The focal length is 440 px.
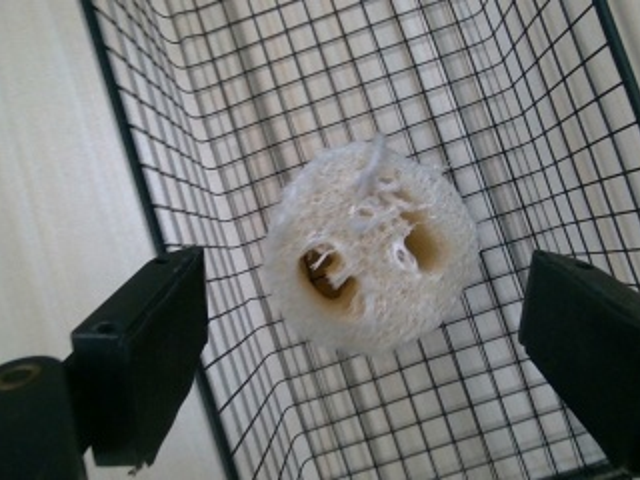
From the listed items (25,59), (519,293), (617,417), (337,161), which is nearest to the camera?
(617,417)

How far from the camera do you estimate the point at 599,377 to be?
7.5 cm

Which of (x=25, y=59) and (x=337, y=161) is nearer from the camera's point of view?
(x=337, y=161)

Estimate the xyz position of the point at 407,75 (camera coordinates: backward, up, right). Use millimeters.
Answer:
(-205, 78, 41)

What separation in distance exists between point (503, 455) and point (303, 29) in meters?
0.221

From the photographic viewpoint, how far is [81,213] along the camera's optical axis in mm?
215

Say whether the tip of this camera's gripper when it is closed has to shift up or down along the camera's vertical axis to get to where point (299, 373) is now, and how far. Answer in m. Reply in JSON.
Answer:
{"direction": "down", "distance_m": 0.056}

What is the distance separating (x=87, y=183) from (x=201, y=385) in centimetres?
14.0

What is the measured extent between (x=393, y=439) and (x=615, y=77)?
19.7cm

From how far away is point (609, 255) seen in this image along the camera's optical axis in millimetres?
195

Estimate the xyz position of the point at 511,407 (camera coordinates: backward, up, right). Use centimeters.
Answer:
(-19.8, -7.7, 8.8)

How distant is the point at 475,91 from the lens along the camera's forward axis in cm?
20.2

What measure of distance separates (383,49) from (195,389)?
185mm

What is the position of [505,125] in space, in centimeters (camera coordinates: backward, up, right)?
(-20.1, 5.3, 8.6)

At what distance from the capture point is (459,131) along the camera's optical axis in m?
0.202

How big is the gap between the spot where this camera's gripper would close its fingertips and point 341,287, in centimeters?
1.7

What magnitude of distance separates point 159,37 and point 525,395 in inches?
9.65

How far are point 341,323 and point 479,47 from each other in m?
0.153

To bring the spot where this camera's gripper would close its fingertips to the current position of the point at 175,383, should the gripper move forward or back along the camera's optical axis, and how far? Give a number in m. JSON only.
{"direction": "back", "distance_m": 0.031}

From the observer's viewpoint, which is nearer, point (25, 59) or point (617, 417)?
point (617, 417)

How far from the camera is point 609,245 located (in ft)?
0.642

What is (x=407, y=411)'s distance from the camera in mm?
201

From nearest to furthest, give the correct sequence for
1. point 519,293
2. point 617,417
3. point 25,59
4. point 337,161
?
point 617,417 < point 337,161 < point 519,293 < point 25,59

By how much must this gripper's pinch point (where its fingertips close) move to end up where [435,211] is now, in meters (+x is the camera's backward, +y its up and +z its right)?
(-0.007, 0.014, 0.022)

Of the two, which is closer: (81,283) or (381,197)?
(381,197)

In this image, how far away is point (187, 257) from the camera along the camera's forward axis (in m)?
0.091

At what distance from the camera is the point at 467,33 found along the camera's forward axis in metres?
0.203
